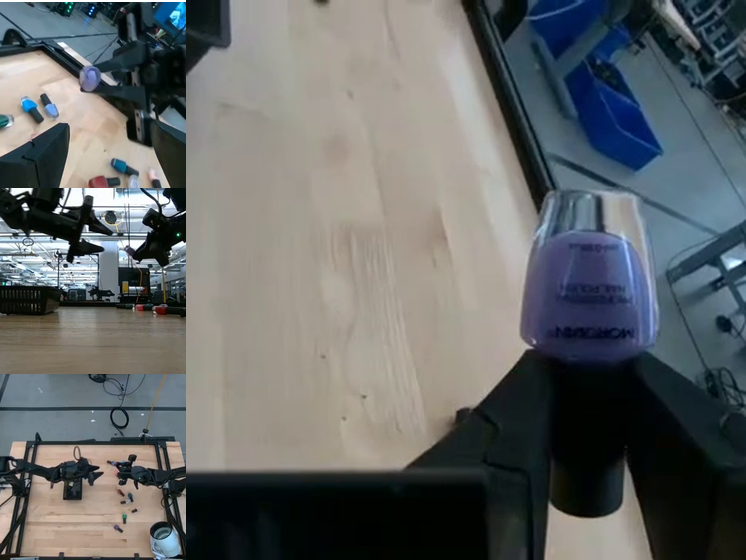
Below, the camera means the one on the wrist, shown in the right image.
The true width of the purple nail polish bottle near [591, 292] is 0.9 inches.
